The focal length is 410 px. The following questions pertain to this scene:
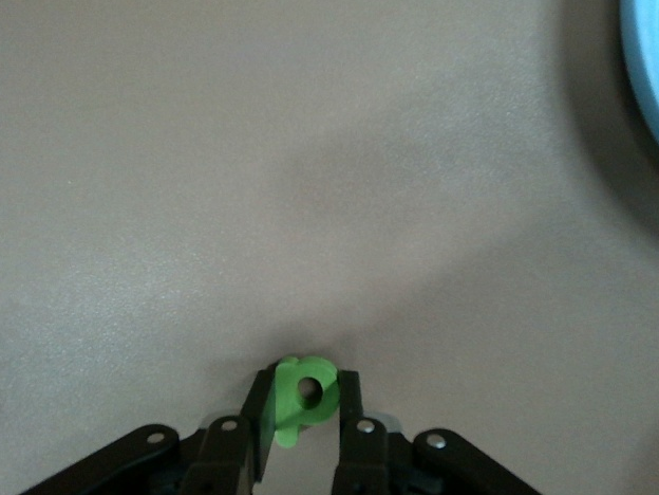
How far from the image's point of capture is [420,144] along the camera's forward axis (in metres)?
0.156

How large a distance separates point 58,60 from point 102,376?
11.9 cm

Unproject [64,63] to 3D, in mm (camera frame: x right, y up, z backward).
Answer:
(-98, 68, -151)

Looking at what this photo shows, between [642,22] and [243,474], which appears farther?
[642,22]

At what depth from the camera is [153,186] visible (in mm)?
154

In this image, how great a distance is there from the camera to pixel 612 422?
0.163 meters

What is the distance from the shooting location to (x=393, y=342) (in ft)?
0.521

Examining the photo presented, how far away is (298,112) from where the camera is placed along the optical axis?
154mm

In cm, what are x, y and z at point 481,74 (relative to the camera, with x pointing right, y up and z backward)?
(5.8, 6.6, -15.6)

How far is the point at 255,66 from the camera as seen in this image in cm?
15.3

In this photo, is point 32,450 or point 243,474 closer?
point 243,474

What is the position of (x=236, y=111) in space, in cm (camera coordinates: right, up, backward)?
(-3.5, 5.1, -15.4)

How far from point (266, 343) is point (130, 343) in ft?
0.170

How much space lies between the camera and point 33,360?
0.508ft

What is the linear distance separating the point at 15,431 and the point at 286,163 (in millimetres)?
145

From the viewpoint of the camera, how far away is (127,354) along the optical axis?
0.511 ft

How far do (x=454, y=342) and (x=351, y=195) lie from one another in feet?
0.230

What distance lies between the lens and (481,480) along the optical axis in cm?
9.4

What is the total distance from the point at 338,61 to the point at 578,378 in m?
0.156

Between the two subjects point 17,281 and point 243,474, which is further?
point 17,281

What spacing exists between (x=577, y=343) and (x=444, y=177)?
0.280 feet
